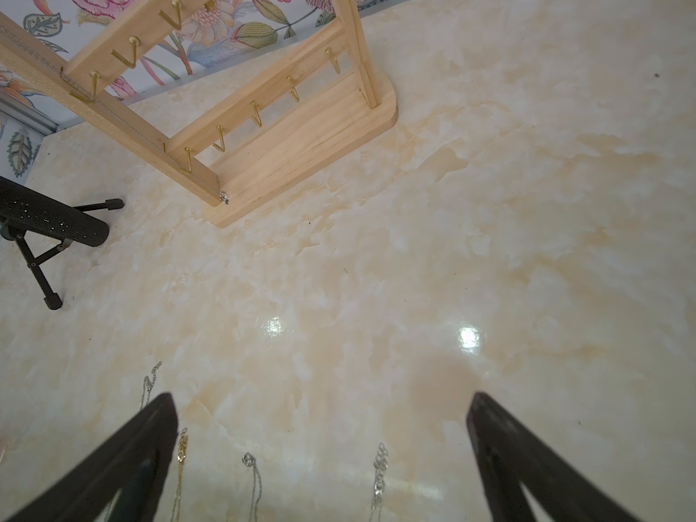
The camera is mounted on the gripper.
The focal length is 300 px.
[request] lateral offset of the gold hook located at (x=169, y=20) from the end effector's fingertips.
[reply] left by 10.6 cm
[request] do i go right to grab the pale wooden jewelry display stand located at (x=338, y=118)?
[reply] yes
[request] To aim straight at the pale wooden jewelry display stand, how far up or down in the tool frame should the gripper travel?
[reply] up by 5.7 cm
